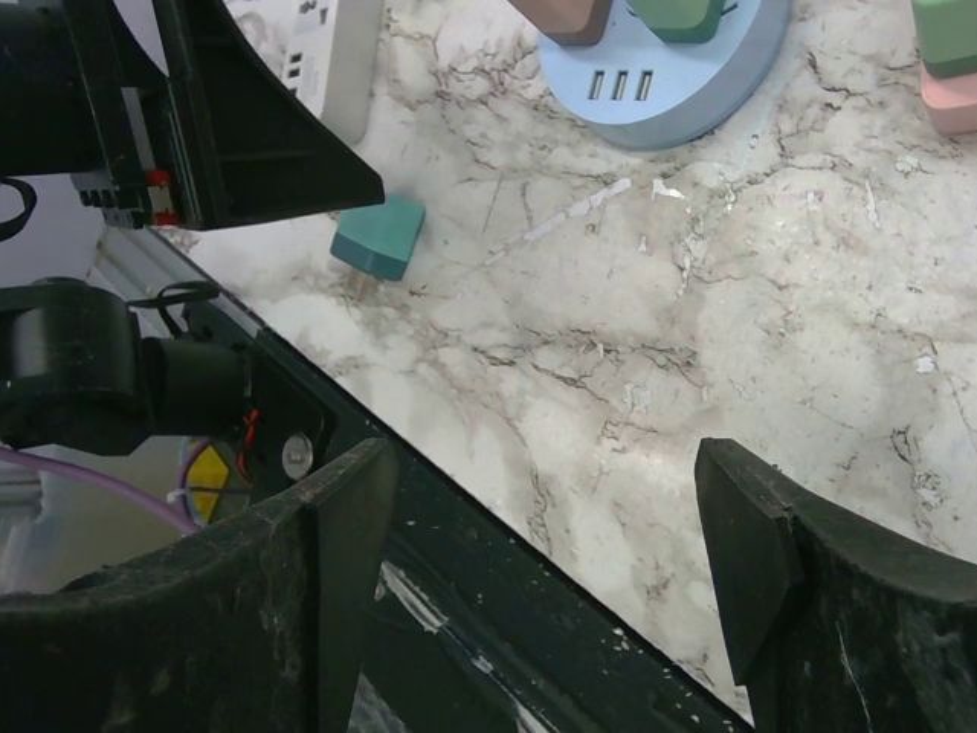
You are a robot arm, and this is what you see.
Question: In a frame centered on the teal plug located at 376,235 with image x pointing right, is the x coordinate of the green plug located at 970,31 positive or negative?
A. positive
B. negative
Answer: A

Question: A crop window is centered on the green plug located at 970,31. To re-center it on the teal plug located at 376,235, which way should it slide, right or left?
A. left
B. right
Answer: A

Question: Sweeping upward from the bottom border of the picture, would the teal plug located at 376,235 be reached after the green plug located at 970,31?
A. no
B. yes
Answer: A

